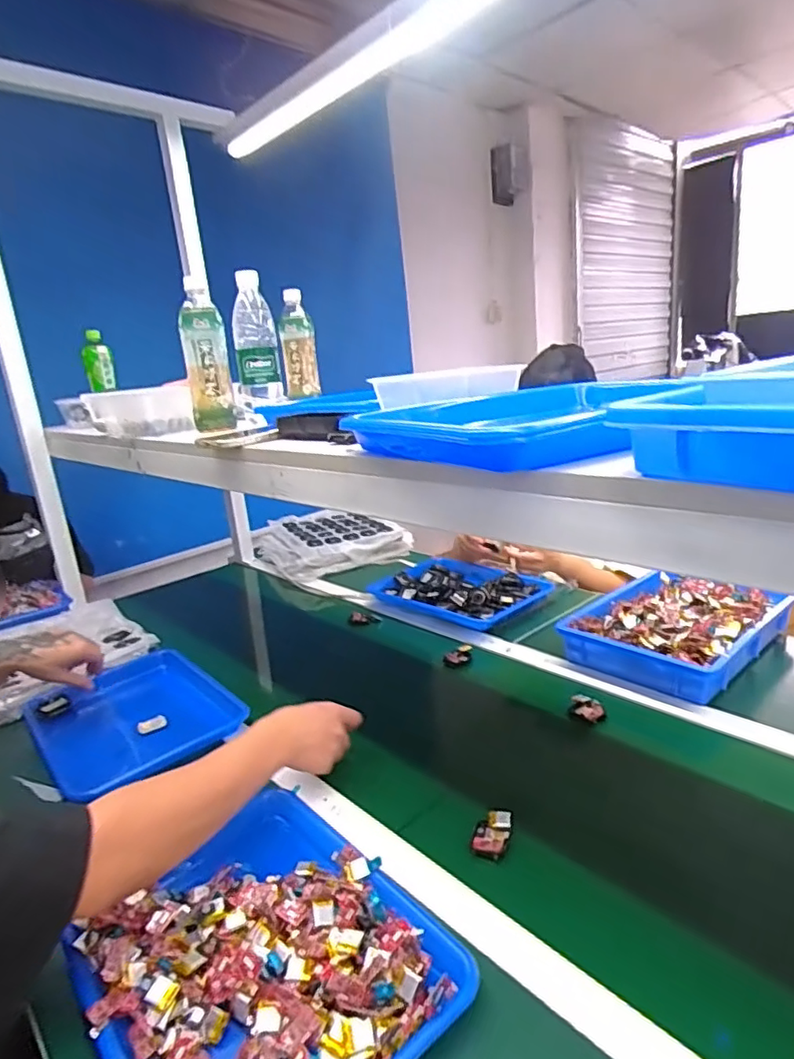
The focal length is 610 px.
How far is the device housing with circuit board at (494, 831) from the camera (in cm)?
64.7
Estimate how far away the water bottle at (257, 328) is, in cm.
88.1
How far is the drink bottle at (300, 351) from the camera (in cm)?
111.0
